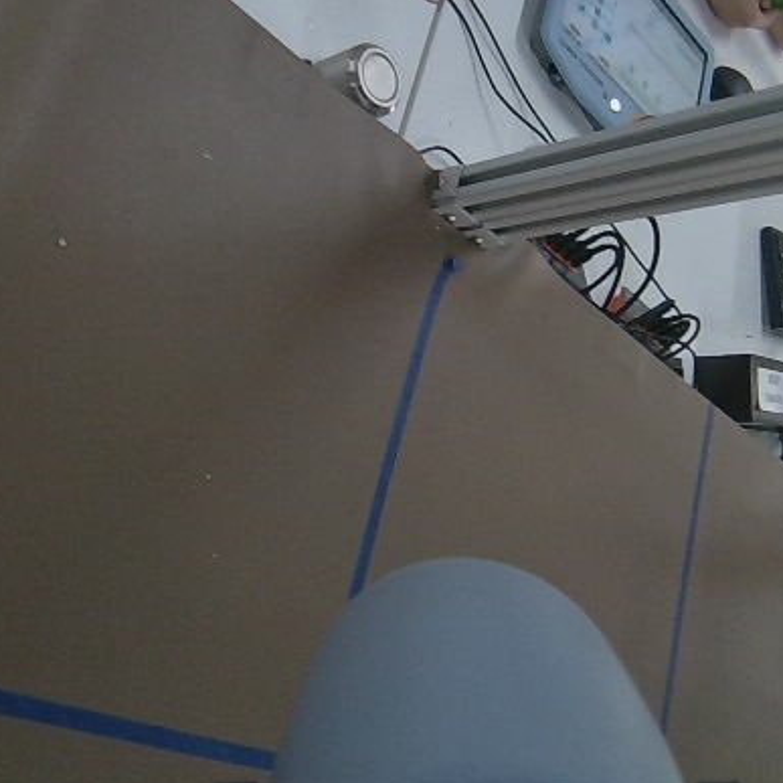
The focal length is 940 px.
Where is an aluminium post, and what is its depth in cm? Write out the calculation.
Location: (731, 156)
Edge pixels: (739, 97), (764, 195)
Span in the image = sqrt((764 - 739)^2 + (195 - 97)^2) = 101 px
Actual span: about 5.9 cm
Depth = focal length * actual span / span in the image = 940 * 5.9 / 101 = 54.9 cm
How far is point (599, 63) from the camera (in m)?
1.014
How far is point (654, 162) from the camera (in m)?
0.556
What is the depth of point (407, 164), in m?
0.665
